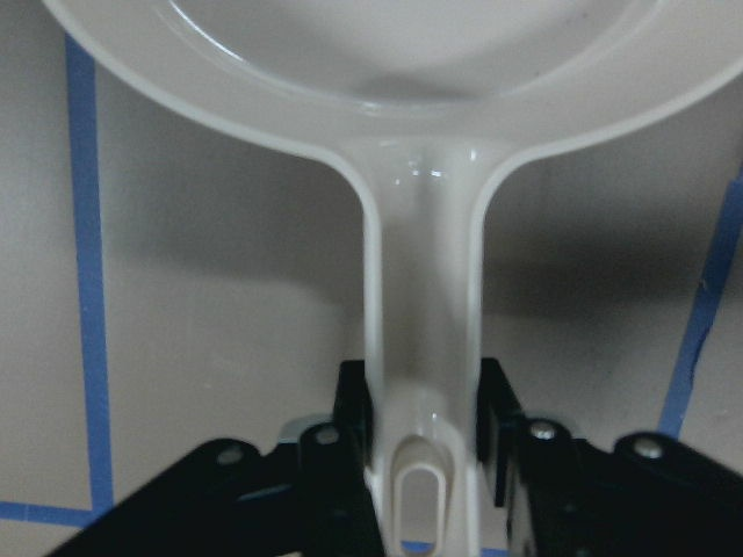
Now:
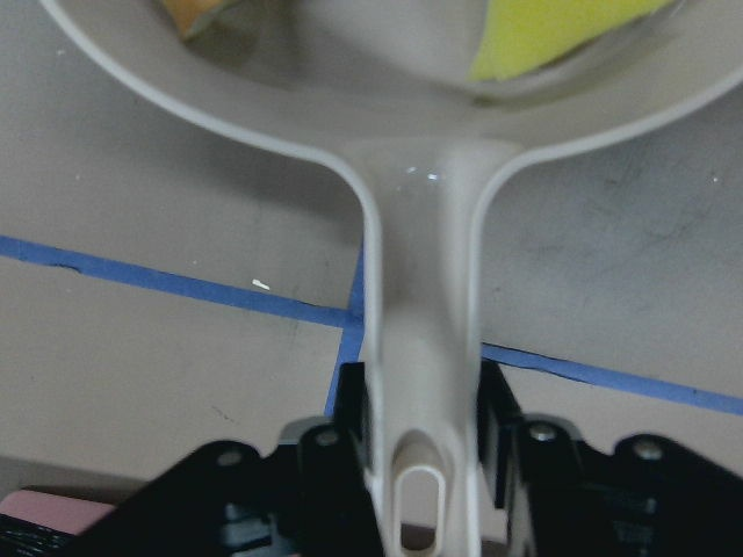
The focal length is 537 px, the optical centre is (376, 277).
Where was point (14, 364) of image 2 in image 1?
out of view
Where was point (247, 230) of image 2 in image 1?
hidden
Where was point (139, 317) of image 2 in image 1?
out of view
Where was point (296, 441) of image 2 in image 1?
on the gripper
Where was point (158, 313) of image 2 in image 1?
out of view
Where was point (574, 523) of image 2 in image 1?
on the gripper
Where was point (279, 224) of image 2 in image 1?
hidden
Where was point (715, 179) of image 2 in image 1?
out of view
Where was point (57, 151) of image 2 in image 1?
hidden
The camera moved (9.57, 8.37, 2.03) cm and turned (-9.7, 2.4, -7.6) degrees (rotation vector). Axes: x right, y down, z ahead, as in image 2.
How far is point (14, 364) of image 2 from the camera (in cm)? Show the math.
In image 1: out of view, so can't triangulate
Estimated depth ~ 24.8 cm
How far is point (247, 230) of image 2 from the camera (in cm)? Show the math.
In image 1: hidden, so can't triangulate
Estimated depth ~ 22.3 cm
